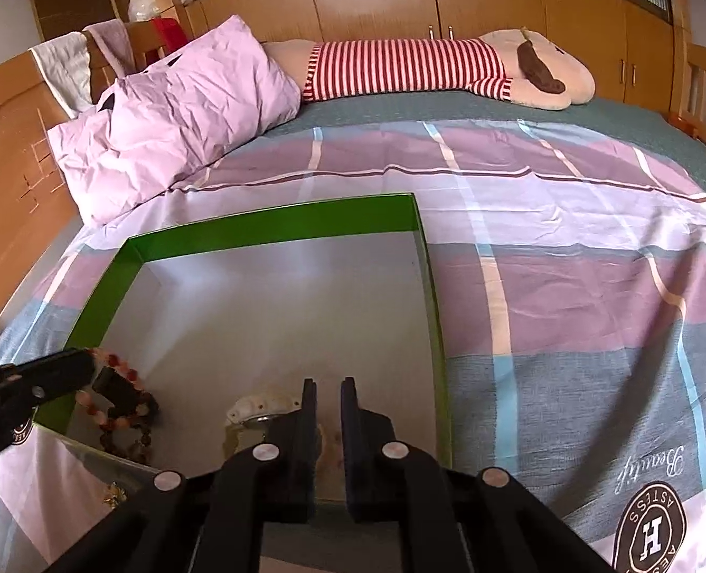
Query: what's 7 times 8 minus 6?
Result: it's 50.
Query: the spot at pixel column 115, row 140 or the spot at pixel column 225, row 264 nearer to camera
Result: The spot at pixel column 225, row 264 is the nearer one.
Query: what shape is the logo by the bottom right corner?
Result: round, like a circle
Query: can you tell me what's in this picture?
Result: a robot gripper is reaching over an open box with some beaded jewelry in it, sitting on a bed with a pillow and a long plush toy behind it.
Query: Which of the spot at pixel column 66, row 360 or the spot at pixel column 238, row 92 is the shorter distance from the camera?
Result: The spot at pixel column 66, row 360 is in front.
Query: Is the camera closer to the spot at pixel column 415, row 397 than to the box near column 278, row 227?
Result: Yes.
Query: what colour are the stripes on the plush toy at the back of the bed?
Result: they're red and white.
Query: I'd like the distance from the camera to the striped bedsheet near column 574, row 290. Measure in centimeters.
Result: The depth is 23.6 cm.
